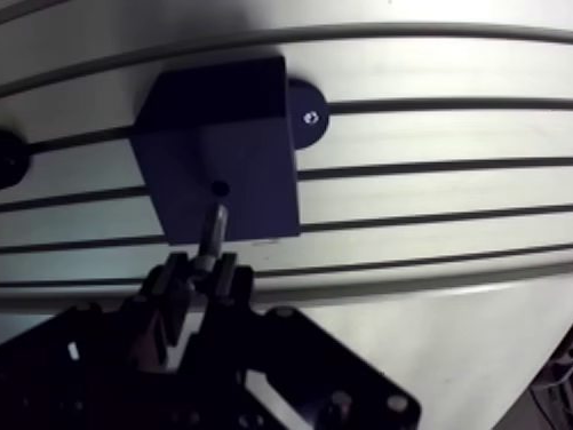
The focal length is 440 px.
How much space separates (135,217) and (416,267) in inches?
9.33

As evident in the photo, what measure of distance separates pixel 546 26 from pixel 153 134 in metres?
0.234

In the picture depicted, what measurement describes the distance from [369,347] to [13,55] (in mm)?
410

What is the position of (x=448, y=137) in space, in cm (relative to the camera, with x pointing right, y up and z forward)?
(10.8, 5.2, 27.5)

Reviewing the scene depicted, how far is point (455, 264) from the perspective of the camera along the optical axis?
0.366 meters

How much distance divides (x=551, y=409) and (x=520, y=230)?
232.3cm

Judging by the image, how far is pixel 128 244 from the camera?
0.345 meters

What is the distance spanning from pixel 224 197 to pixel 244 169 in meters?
0.019

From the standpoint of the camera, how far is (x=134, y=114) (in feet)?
0.863

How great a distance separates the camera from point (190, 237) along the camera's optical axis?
0.772 ft

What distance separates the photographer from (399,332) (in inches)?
16.36

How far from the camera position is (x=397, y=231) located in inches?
13.19

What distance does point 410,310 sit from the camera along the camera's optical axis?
0.390 m

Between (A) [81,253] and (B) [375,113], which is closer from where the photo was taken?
(B) [375,113]

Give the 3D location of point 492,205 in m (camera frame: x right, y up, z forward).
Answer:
(0.161, 0.008, 0.316)

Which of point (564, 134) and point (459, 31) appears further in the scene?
point (564, 134)

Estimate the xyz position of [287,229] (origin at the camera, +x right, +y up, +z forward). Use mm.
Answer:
(1, -8, 232)

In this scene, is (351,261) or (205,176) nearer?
(205,176)

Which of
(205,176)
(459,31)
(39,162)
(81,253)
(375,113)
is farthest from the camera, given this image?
(81,253)

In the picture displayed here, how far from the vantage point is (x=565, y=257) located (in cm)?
36.2

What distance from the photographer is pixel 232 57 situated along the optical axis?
0.783 ft

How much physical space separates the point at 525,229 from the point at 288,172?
9.52 inches

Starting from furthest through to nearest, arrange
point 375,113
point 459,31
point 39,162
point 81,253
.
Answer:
point 81,253 → point 39,162 → point 375,113 → point 459,31
